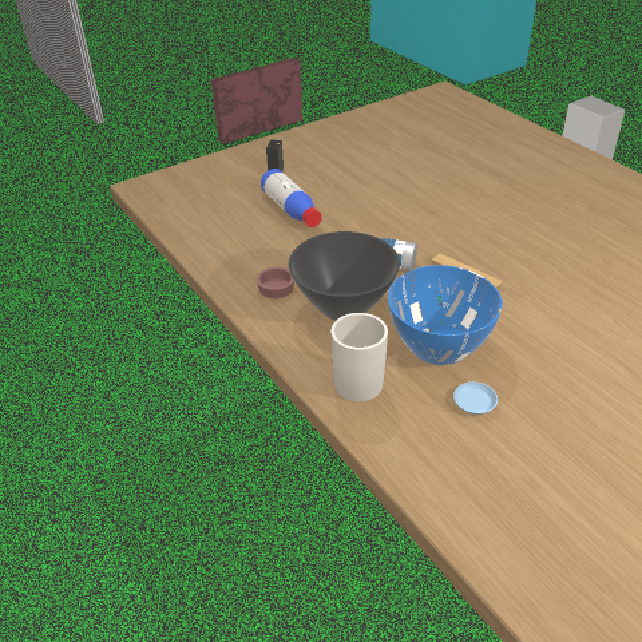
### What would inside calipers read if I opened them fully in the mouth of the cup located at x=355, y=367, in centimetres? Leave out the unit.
6.0

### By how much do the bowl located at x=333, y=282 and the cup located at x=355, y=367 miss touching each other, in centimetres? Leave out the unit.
4.8

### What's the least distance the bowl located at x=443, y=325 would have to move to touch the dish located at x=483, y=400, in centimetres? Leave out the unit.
3.3

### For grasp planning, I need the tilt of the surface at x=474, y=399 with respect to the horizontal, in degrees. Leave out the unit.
0

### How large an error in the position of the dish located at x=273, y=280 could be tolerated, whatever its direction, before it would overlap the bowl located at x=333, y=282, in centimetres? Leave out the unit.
3.0

